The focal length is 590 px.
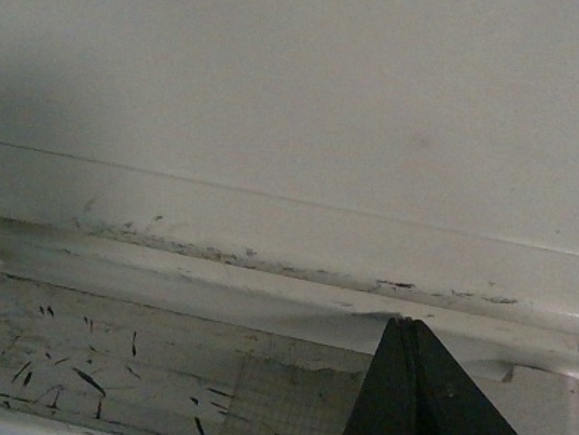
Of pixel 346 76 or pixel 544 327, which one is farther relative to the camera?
pixel 346 76

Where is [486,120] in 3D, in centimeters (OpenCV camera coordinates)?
(4.1, -2.0, 12.0)

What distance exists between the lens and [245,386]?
10.5 cm

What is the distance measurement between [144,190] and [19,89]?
0.04 meters

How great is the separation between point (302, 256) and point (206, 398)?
30 millimetres

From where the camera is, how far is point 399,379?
0.267ft

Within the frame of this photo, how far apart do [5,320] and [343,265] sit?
6.3cm

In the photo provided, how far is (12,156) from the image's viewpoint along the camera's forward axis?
11.5 cm

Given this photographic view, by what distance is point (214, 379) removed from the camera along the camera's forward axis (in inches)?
4.15

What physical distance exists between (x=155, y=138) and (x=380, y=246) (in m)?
0.05

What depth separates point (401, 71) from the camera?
0.426 ft

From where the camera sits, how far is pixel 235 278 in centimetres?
10.6

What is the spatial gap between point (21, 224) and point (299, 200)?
0.05m

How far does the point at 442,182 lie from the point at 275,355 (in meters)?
0.04

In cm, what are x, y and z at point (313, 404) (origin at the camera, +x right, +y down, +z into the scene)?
(0.4, 3.2, 10.3)

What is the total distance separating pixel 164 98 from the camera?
124 mm

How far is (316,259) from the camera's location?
10.1cm

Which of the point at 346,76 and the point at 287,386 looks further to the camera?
the point at 346,76

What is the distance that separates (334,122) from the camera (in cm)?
12.0

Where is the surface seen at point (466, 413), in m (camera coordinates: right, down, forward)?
(0.023, 0.025, 0.074)

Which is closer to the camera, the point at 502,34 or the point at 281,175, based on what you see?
the point at 281,175
